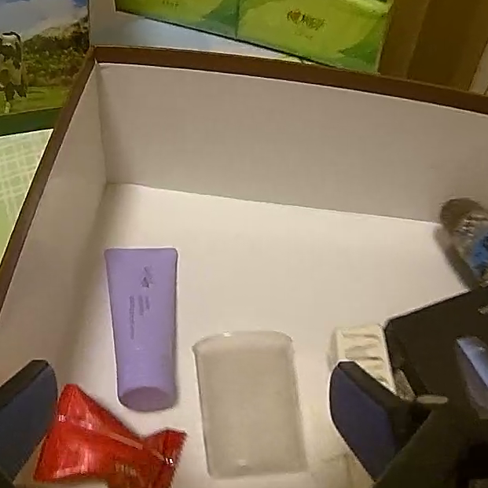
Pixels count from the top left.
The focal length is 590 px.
Operator: Which edge of the photo, right or left, is the black carton located at (471, 350) nearer to?
Robot: Right
Operator: Counting pixel rows from the top of the image, which of the red wrapper or the purple tube has the lower row index?
Robot: The purple tube
